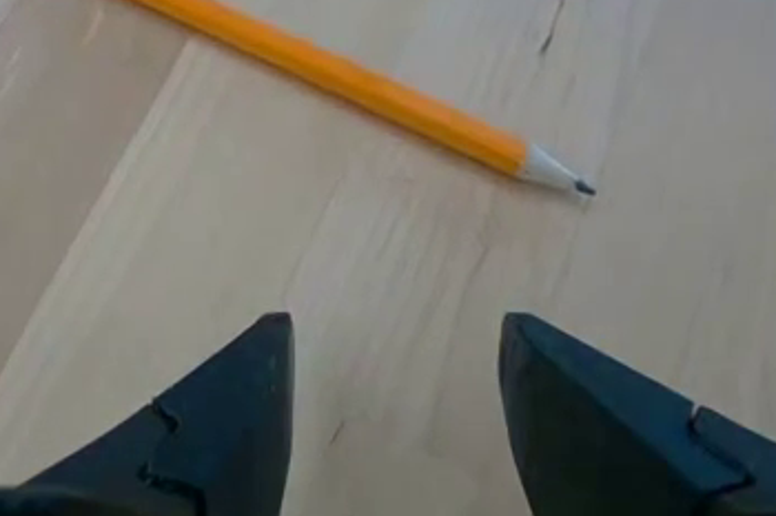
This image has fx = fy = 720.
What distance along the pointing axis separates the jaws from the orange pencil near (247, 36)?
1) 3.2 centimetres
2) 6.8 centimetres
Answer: 2
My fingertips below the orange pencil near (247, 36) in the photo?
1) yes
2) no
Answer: 1
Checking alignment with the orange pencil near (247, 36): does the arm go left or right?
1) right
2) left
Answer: 2
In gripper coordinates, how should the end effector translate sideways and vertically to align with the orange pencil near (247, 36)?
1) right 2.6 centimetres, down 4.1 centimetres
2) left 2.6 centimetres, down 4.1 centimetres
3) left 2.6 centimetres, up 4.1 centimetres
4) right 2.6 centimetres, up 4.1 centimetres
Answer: 3
